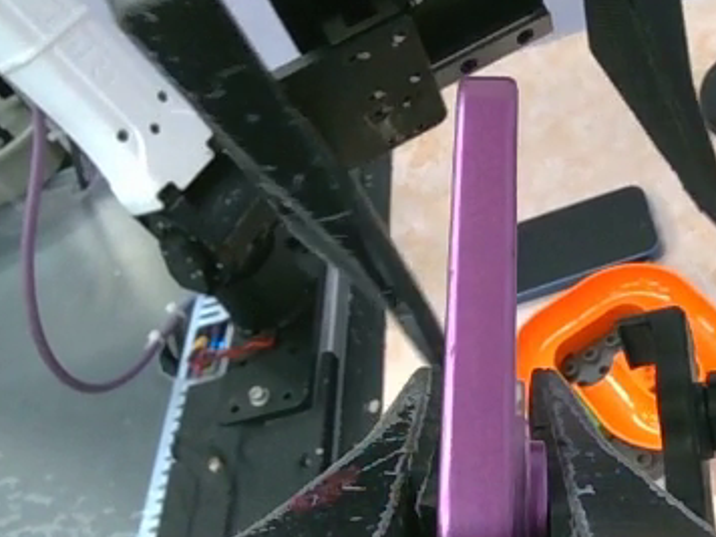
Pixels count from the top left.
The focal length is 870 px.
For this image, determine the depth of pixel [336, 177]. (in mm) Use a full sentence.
Measured from the camera, pixel [336, 177] is 220 mm away.
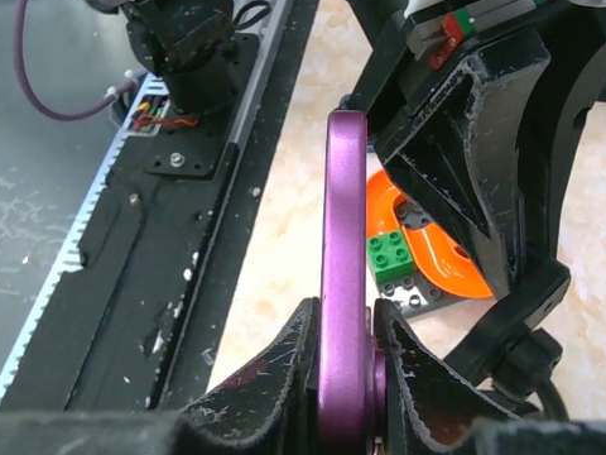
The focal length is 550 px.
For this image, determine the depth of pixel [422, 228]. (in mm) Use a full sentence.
Measured from the camera, pixel [422, 228] is 438 mm away.
